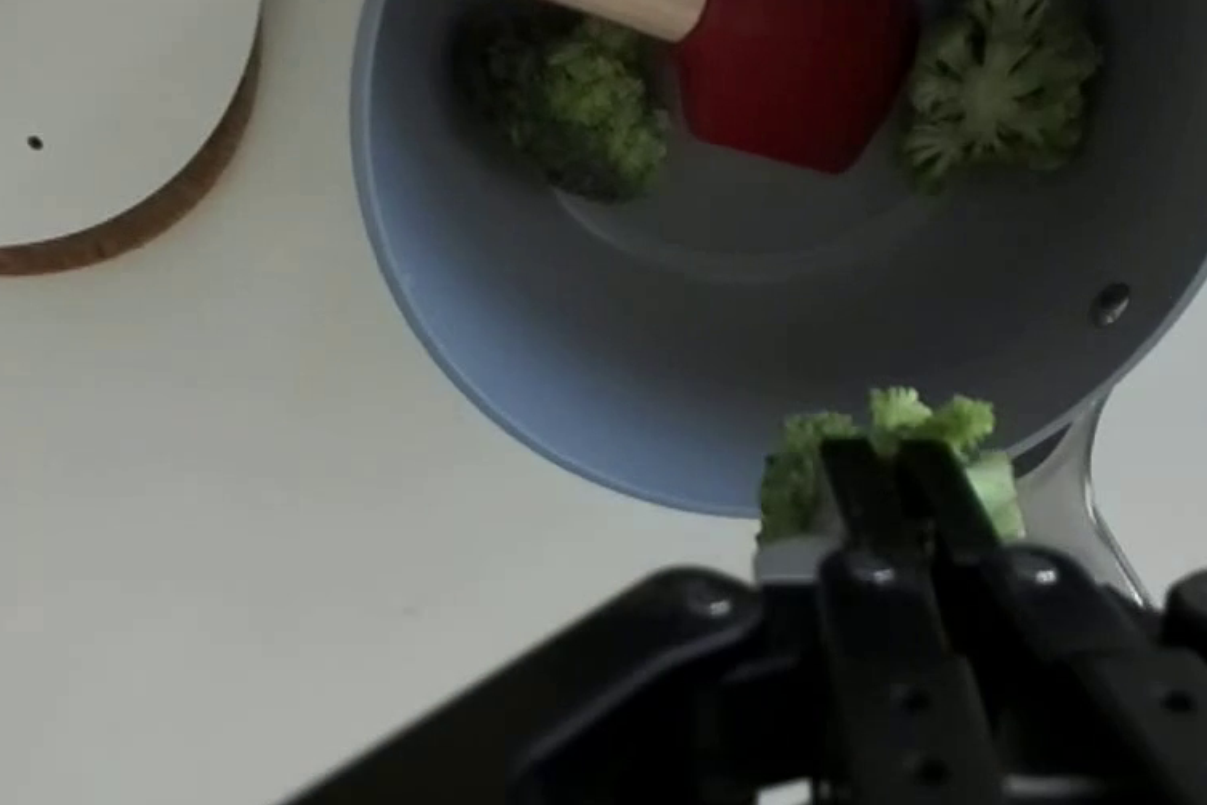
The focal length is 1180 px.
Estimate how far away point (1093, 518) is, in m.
0.34
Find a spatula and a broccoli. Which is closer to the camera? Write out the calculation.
Spatula: pixel (791, 24), depth ≈ 29.7 cm
Broccoli: pixel (1012, 56), depth ≈ 33.4 cm
Comparison: 29.7 < 33.4
Closer to the camera: spatula
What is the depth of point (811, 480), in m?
0.17
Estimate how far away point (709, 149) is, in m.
0.36
